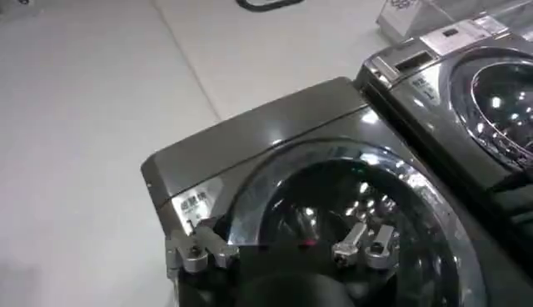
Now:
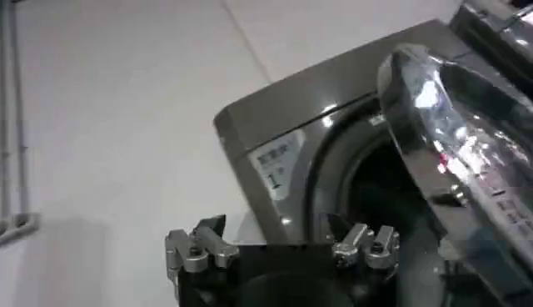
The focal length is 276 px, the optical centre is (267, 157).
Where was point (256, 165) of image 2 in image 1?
[177, 211]
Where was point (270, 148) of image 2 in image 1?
[191, 195]
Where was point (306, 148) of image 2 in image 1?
[223, 194]
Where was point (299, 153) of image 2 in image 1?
[216, 199]
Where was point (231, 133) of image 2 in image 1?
[155, 179]
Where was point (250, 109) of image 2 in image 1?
[174, 157]
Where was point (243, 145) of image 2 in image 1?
[167, 191]
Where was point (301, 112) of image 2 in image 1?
[221, 160]
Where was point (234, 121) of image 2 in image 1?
[159, 168]
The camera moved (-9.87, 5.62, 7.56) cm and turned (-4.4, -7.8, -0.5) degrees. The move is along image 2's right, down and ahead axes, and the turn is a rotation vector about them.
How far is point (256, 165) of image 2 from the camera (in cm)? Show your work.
Same point in image 1: (177, 211)
Lens distortion: small
Corrected for the turn = (177, 211) rotated by (4.4, 7.8, 0.5) degrees = (217, 187)
Disparity in x = 217 - 256 = -39 px
Pixels from centre = 217 - 267 = -50 px
Depth = (focal length * move right - pixels from centre * move ahead) / disparity = (276 * (-9.87) - (-50) * 7.56) / (-39) = (-2724.12 - (-378)) / (-39) = -2346.12 / (-39) = 60.2 cm
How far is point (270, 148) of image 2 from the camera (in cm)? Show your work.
Same point in image 1: (191, 195)
Lens distortion: small
Corrected for the turn = (191, 195) rotated by (4.4, 7.8, 0.5) degrees = (230, 172)
Disparity in x = 230 - 270 = -40 px
Pixels from centre = 230 - 267 = -37 px
Depth = (focal length * move right - pixels from centre * move ahead) / disparity = (276 * (-9.87) - (-37) * 7.56) / (-40) = (-2724.12 - (-279.72)) / (-40) = -2444.4 / (-40) = 61.1 cm
